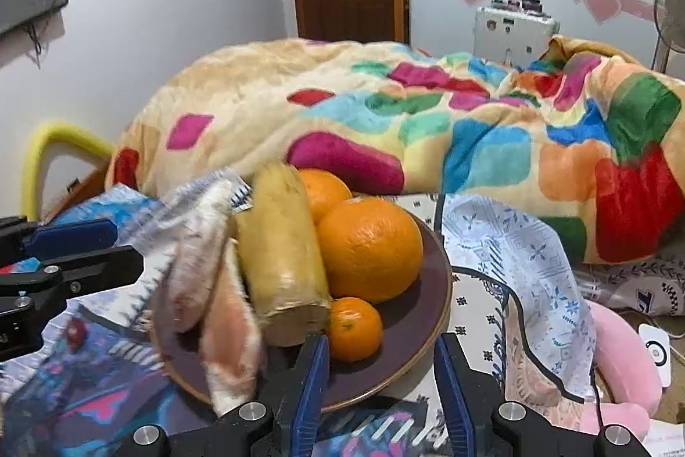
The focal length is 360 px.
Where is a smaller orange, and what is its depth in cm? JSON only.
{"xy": [354, 332], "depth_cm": 17.3}
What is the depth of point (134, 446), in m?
0.057
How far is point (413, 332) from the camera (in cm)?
19.1
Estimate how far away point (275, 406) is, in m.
0.080
